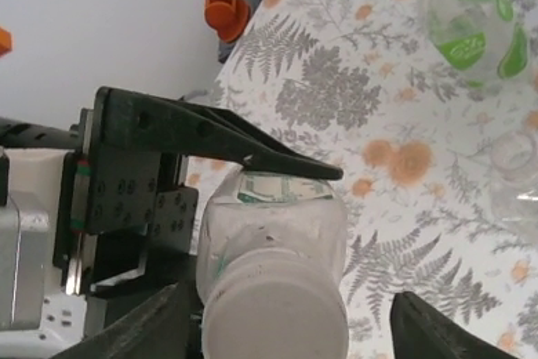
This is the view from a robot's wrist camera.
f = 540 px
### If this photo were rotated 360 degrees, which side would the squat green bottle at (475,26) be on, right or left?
right

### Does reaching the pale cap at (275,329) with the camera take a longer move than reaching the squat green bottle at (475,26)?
no

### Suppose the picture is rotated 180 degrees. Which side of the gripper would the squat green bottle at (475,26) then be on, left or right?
left

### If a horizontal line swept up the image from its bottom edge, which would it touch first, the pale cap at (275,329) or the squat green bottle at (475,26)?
the pale cap

